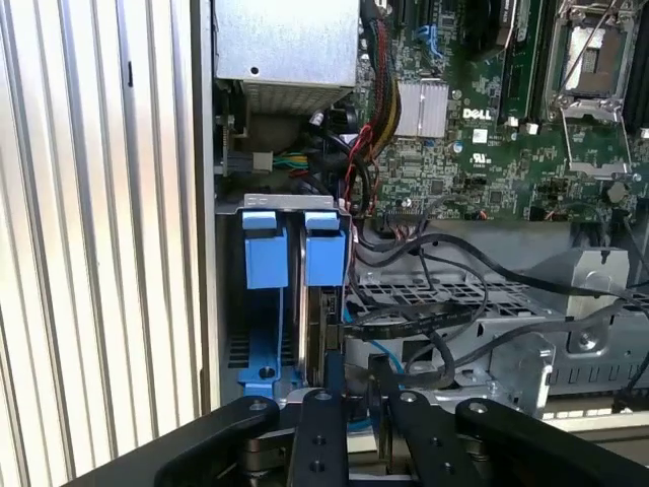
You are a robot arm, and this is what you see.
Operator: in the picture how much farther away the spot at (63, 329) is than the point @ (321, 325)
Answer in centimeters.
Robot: about 12.3 centimeters
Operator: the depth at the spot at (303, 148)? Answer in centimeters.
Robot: about 30.9 centimeters
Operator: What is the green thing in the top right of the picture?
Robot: It is a computer circuit board, most likely a motherboard.
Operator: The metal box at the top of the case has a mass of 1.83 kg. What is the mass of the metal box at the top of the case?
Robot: The metal box has a mass of 1.83 kg.
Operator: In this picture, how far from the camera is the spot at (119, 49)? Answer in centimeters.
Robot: about 30.9 centimeters
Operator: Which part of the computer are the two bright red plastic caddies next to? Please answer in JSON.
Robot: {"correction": "The plastic caddies are blue, not red.", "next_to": "a bundle of cables on their right"}
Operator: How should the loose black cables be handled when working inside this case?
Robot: Move them aside gently without tugging, so that their connectors aren't strained or pulled loose.
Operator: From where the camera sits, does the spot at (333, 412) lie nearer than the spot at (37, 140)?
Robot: yes
